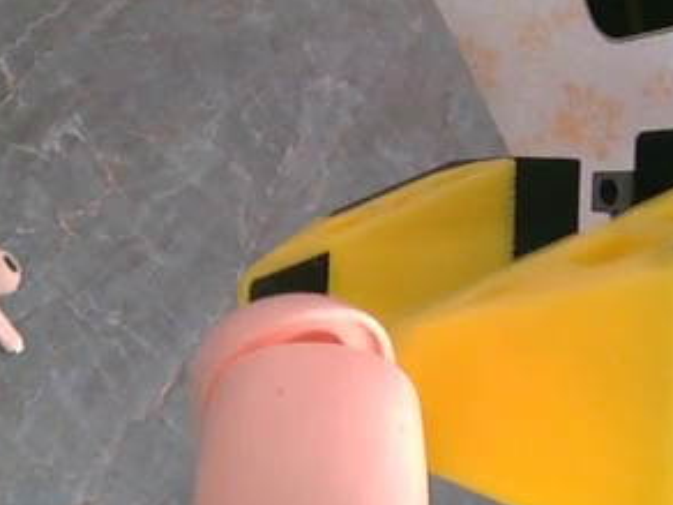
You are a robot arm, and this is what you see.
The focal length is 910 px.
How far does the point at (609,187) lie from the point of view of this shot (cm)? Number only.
19.9
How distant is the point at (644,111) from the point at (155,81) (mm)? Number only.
392
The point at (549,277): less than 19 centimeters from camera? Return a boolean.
True
